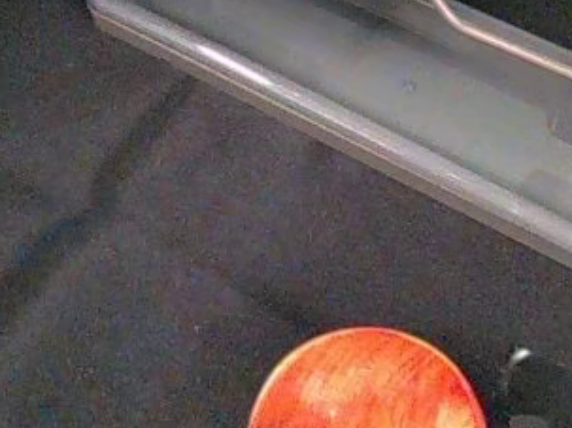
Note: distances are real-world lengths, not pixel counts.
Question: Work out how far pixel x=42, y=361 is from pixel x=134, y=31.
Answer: Straight line: 0.116 m.

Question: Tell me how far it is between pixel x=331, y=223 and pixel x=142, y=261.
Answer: About 0.061 m.

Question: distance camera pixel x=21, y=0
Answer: It's roughly 0.285 m from the lens.

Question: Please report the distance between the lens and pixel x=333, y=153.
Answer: Somewhere near 0.247 m.

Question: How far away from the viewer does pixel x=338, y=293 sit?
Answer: The camera is 0.228 m from pixel x=338, y=293.

